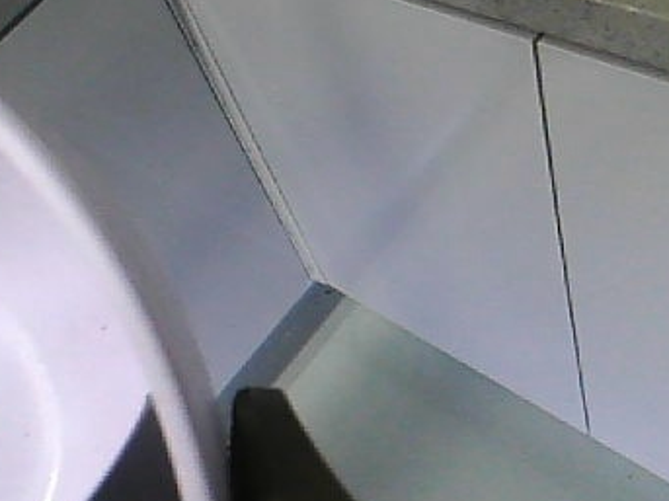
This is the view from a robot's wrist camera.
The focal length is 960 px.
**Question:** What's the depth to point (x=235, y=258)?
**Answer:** roughly 125.4 cm

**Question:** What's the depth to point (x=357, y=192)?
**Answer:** roughly 103.0 cm

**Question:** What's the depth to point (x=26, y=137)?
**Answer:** roughly 9.6 cm

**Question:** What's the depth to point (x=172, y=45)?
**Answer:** roughly 99.6 cm

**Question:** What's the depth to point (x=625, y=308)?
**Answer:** roughly 86.3 cm

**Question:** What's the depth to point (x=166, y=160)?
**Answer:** roughly 106.8 cm

